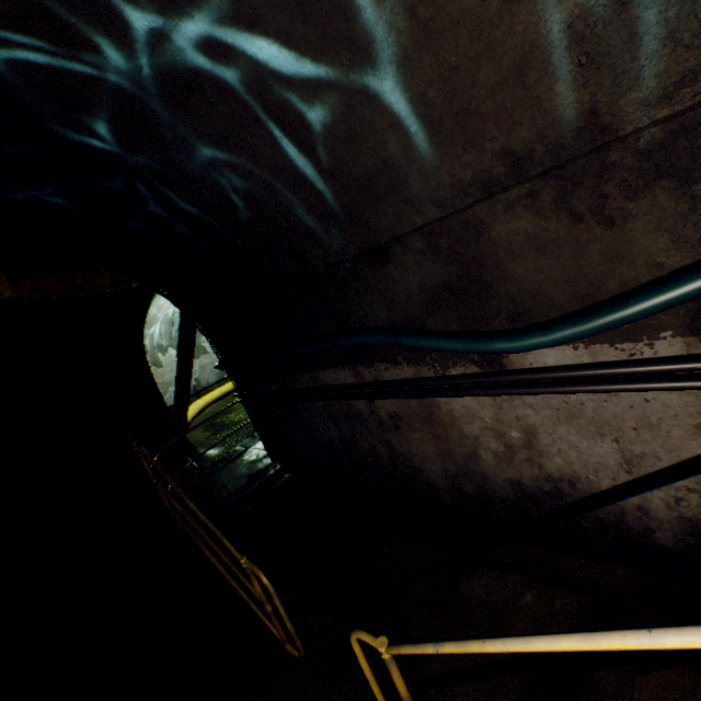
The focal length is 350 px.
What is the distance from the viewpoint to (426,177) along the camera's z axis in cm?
200

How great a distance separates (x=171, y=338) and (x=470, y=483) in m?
12.7

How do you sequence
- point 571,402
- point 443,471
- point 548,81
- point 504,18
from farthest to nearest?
point 443,471, point 571,402, point 548,81, point 504,18

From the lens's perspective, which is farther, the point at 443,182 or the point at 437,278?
the point at 437,278

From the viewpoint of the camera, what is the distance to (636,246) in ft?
5.44

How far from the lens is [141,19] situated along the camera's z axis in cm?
164

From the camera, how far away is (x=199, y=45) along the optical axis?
5.70 ft

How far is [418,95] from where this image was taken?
1710mm

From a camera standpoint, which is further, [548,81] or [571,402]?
[571,402]

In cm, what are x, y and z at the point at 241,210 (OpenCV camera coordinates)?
(-87, -111, 279)

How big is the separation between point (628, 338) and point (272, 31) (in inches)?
91.7

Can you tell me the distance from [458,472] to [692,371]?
177 cm

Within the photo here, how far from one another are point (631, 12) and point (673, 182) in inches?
25.8

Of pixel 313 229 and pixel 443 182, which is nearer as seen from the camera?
pixel 443 182

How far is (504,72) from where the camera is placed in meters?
1.52

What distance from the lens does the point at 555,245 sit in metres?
1.85

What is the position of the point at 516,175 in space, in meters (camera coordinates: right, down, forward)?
(0.84, -0.89, 1.78)

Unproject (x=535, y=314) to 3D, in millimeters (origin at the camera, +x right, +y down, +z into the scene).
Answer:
(1094, -211, 2078)

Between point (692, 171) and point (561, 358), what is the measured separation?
1.03 meters

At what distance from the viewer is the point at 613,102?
56.6 inches

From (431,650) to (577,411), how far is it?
5.06 feet

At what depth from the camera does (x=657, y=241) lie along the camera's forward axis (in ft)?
5.27

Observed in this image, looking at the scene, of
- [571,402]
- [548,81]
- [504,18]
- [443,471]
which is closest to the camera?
[504,18]
